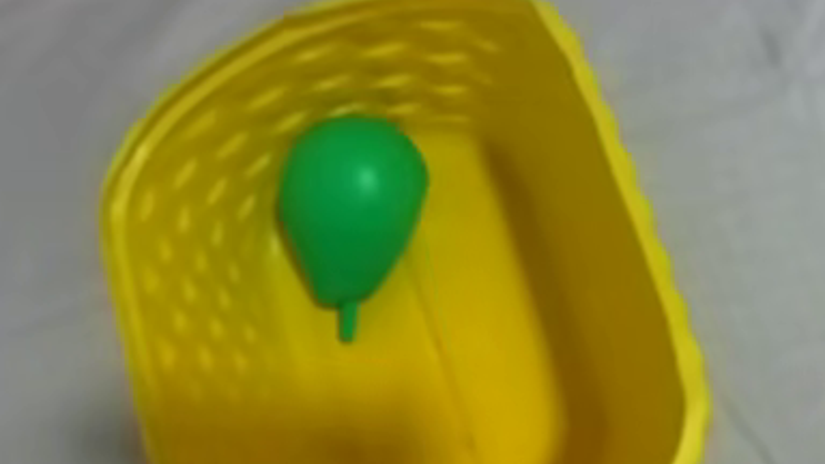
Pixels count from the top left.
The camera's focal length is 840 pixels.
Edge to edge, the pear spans 6.5 cm.
